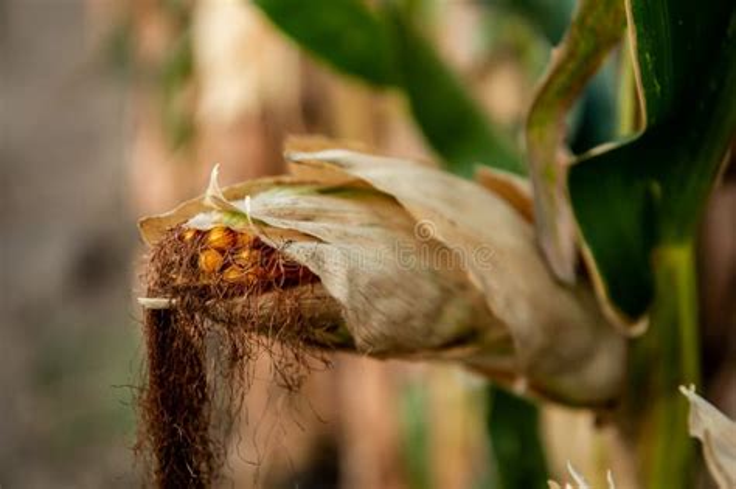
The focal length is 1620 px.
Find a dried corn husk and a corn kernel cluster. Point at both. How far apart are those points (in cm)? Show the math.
Dried corn husk: at (426, 270), depth ≈ 70.3 cm
Corn kernel cluster: at (239, 258), depth ≈ 65.3 cm
Difference in the image plane ≈ 7.7 cm
Depth difference = 70.3 − 65.3 = 5.0 cm
Distance = √(difference in the image plane² + depth difference²) = √(7.7² + 5.0²) = 9.2 cm
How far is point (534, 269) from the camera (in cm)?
75.2
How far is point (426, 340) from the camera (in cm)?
71.4
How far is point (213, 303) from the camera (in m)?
0.650
